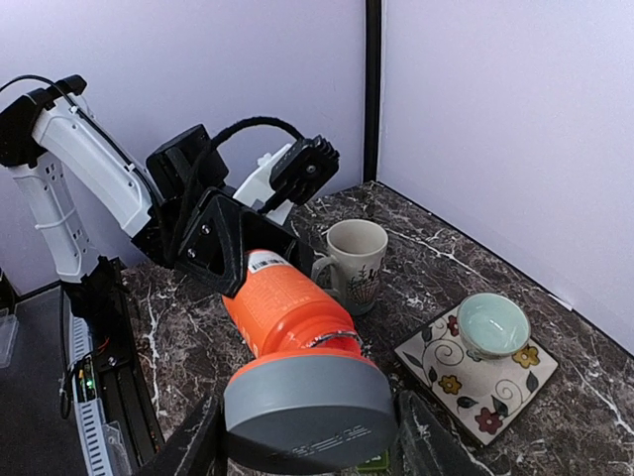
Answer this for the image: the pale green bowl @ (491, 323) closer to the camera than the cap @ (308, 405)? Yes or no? No
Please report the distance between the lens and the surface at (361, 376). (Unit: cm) Approx. 8.1 cm
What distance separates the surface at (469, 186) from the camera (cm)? Approx. 70.3 cm
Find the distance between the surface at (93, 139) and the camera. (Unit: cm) Approx. 30.5 cm
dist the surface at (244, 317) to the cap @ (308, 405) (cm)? Approx. 12.0 cm
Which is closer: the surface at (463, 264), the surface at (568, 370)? The surface at (568, 370)
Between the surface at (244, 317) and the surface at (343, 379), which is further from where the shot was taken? The surface at (244, 317)
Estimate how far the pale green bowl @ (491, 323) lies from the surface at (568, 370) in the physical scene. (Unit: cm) Approx. 17.1 cm
